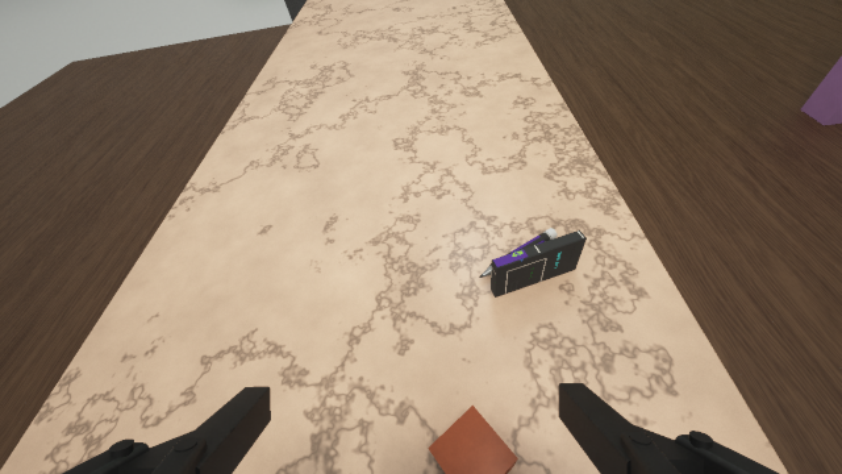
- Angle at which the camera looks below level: 49 degrees
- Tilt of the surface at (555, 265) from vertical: 0 degrees
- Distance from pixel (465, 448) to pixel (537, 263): 140 mm
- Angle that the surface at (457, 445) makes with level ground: 0 degrees
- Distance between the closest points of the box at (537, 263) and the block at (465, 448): 95 mm
